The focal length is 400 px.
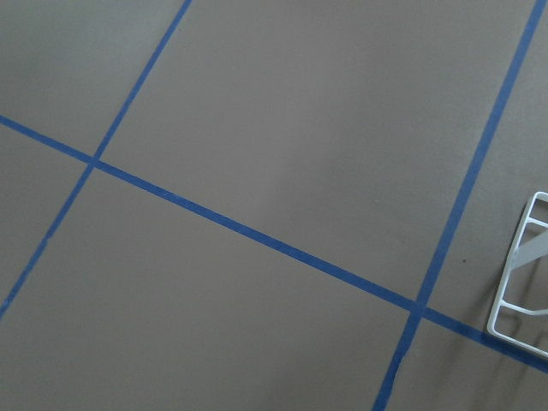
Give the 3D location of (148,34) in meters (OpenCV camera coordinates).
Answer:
(-0.166, -0.223, 0.520)

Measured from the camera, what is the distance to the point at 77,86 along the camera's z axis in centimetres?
51.9

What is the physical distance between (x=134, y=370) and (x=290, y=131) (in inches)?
11.47

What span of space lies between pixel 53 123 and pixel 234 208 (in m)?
0.278

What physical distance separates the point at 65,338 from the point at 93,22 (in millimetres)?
417

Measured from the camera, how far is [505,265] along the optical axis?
34.4 centimetres

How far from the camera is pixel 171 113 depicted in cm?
47.3

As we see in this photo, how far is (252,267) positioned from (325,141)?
15.3 cm

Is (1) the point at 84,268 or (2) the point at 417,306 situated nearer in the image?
(2) the point at 417,306

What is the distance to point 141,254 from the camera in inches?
16.70

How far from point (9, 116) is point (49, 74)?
0.248 feet

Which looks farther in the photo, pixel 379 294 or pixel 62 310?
pixel 62 310

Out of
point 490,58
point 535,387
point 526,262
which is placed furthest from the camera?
point 490,58

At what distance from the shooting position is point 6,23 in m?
0.588

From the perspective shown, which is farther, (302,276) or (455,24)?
(455,24)

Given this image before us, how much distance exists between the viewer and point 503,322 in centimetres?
33.3

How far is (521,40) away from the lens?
0.410m

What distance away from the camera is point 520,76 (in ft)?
1.307

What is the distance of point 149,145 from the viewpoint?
18.34 inches

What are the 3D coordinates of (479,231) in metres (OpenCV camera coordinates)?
(0.187, 0.025, 0.361)

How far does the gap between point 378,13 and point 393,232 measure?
0.852ft

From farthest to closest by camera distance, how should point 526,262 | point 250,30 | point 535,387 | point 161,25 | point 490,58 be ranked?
point 161,25 → point 250,30 → point 490,58 → point 526,262 → point 535,387

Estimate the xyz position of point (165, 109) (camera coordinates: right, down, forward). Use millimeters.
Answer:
(-132, -115, 477)
